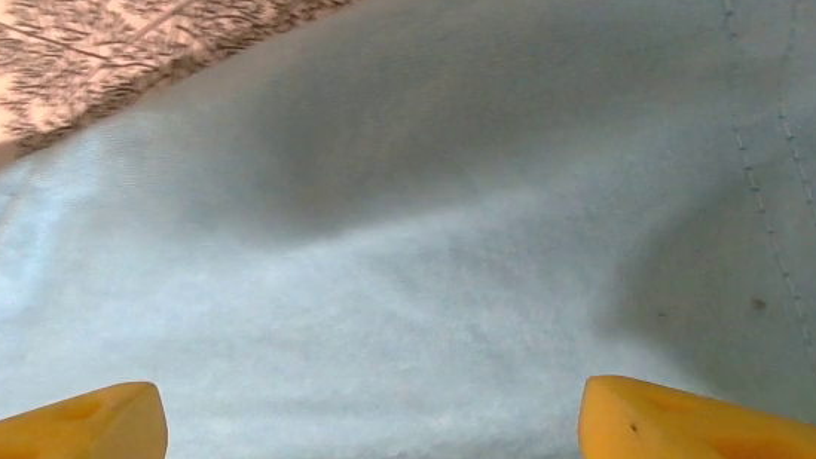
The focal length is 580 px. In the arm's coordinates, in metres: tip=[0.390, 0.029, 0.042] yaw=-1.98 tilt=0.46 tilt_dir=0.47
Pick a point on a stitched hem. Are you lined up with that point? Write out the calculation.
Stitched hem: pixel (763, 127)
Going straight down, the gripper lands at: (416, 343)
Gap right in the image: about 0.057 m
Gap up in the image: about 0.043 m
Image right, in the arm's axes = (cos(yaw), sin(yaw)) = (cos(-1.98), sin(-1.98)) = (-0.398, -0.917)
Image up, in the arm's axes = (-sin(yaw), cos(yaw)) = (0.917, -0.398)
Move = gap right * image right + gap up * image up = 0.057 * (-0.398, -0.917) + 0.043 * (0.917, -0.398) = (0.017, -0.069) m
New position = tip + move = (0.390, 0.029) + (0.017, -0.069) = (0.407, -0.040) m
Distance to move = sqrt(0.017^2 + (-0.069)^2) = 0.071 m
Lined up (within 0.02 m)? 0.071 >= 0.02, so no
